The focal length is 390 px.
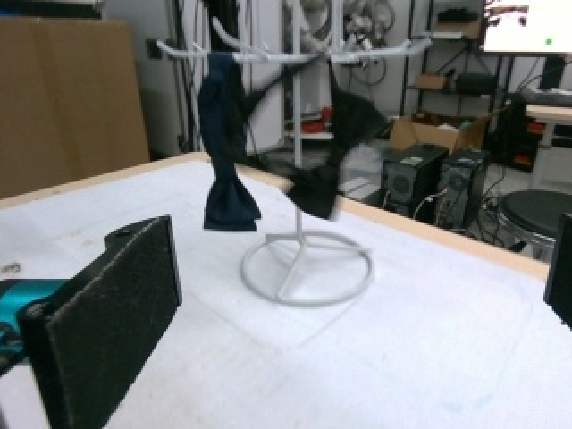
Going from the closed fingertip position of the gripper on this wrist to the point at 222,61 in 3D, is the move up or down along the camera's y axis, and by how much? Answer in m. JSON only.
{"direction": "up", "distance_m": 0.121}

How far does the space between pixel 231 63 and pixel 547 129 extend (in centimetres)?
164.5

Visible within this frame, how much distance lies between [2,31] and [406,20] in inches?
104.46

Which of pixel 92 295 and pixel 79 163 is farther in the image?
pixel 79 163

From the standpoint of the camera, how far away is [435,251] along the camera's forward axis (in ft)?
1.39

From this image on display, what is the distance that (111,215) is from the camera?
1.737 ft

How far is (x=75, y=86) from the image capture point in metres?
1.84

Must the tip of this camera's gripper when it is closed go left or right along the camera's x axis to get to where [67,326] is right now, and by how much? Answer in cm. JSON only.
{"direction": "left", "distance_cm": 5.0}

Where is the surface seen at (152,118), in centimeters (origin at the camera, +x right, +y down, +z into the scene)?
(-81.1, -58.8, 246.3)

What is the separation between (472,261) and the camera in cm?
40.2

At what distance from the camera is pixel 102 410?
0.07m

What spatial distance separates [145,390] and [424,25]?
10.959ft

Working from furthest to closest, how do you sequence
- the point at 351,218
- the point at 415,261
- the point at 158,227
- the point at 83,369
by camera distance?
the point at 351,218 > the point at 415,261 > the point at 158,227 > the point at 83,369

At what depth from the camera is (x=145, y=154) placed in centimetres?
216.8

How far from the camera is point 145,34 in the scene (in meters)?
2.24

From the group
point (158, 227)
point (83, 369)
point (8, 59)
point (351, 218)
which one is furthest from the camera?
point (8, 59)

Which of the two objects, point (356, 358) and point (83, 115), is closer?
point (356, 358)

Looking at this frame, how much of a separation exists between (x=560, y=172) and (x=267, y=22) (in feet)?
6.02

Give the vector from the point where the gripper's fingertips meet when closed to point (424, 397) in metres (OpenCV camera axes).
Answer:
(0.075, 0.118, 0.145)

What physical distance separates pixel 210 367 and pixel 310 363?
0.241 ft

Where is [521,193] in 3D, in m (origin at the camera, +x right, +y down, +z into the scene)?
(0.717, -0.063, 1.123)

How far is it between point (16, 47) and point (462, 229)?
80.41 inches

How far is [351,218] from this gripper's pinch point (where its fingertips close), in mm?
400

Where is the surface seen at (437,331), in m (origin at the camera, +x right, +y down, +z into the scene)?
(0.126, 0.097, 0.313)

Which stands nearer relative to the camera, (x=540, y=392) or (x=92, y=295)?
(x=92, y=295)

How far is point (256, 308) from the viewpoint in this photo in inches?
13.74

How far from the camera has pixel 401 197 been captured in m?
1.66
